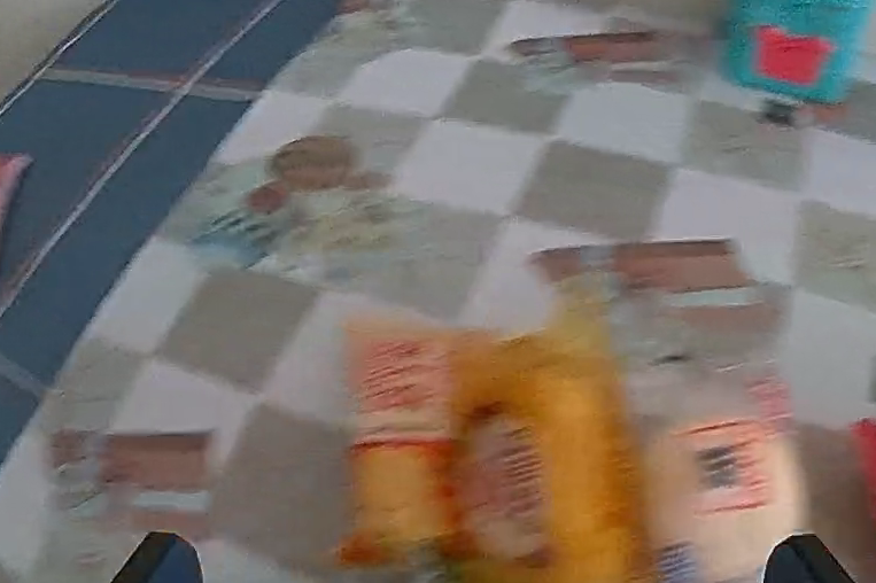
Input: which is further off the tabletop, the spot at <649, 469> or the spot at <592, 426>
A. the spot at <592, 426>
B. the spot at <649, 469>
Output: A.
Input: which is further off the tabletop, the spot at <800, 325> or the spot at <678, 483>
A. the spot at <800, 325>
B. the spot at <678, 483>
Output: B.
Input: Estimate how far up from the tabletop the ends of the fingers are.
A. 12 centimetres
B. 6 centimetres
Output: A.
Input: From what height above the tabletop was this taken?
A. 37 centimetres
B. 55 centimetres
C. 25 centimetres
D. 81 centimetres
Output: C.
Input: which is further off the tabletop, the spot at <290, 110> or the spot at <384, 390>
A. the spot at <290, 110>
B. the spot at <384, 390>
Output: B.
